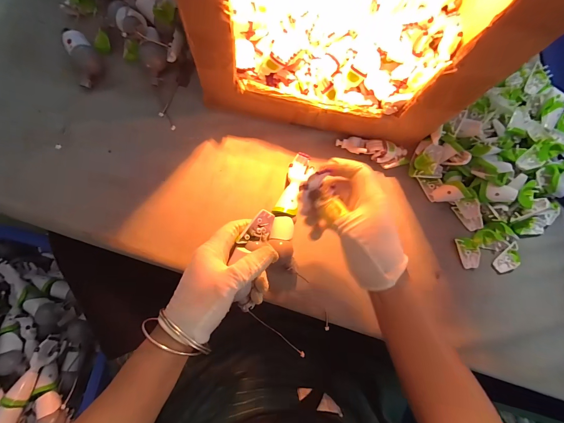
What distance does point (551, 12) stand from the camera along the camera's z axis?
201 millimetres

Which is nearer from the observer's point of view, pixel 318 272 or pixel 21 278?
pixel 318 272

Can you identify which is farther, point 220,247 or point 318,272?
point 318,272

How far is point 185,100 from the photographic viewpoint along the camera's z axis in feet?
1.353

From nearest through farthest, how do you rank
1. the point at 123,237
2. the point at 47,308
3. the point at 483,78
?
1. the point at 483,78
2. the point at 123,237
3. the point at 47,308

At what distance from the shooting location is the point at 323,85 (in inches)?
14.79

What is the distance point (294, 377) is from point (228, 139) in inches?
13.59

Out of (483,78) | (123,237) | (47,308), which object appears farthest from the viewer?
(47,308)

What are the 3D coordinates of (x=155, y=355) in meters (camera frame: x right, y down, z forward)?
(-0.116, 0.131, 0.260)

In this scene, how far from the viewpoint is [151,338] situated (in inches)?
10.43

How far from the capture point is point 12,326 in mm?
468

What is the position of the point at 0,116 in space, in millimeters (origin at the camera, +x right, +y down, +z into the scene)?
(-377, -127, 382)

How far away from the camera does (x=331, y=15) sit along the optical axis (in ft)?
1.315

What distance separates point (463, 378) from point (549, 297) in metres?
0.239

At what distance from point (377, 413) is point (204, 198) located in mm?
398

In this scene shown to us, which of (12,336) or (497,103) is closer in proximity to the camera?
(497,103)

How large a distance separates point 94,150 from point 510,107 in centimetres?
57.9

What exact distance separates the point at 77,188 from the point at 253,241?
25.4cm

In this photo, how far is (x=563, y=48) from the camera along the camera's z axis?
420 mm

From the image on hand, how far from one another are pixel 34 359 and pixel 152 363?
0.348 m

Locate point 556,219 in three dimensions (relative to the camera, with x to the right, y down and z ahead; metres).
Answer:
(0.403, 0.012, 0.419)

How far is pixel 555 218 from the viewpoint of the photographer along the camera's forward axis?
1.367ft

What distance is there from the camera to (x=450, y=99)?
302mm
